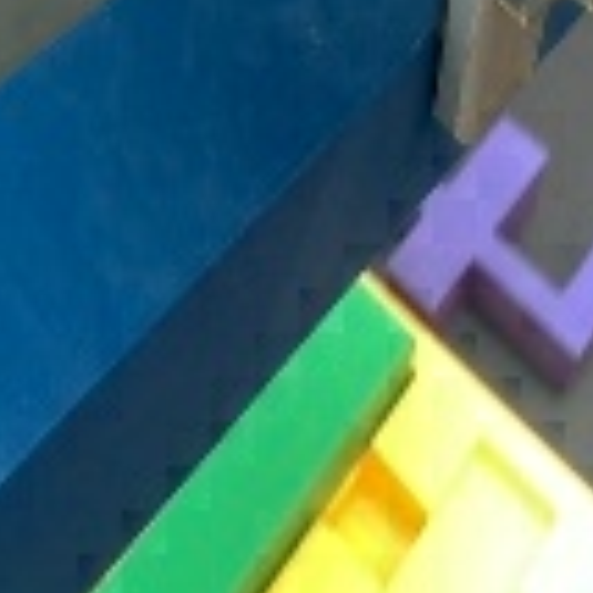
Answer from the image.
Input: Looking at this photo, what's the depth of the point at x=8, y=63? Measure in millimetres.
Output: ~434 millimetres
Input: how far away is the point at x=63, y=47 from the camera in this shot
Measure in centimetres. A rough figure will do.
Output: ~14 centimetres
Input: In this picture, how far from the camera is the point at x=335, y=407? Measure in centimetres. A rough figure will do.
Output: ~35 centimetres
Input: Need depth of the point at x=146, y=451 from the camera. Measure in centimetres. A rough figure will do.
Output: ~13 centimetres
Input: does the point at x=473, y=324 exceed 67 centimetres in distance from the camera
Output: no
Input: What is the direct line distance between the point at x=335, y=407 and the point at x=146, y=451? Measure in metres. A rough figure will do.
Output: ~0.22 metres
